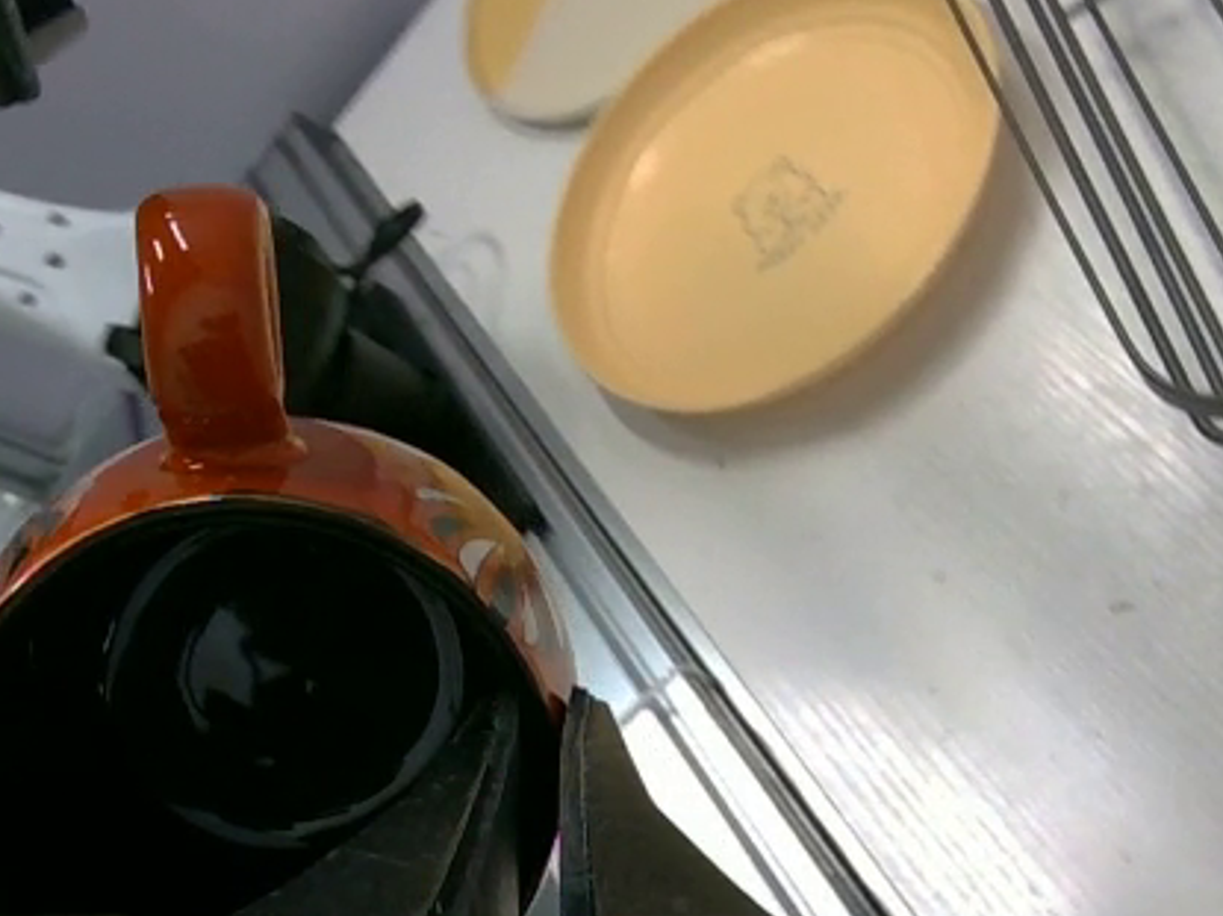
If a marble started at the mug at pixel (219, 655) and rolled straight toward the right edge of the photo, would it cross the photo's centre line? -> yes
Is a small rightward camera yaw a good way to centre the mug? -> no
